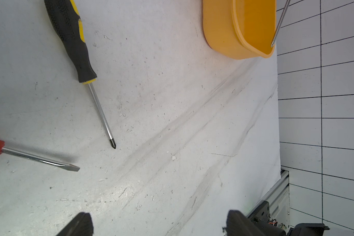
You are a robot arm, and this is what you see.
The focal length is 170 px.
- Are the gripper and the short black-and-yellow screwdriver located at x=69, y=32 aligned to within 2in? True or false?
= false
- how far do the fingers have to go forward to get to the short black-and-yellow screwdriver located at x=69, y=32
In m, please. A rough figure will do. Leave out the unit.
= 0.11
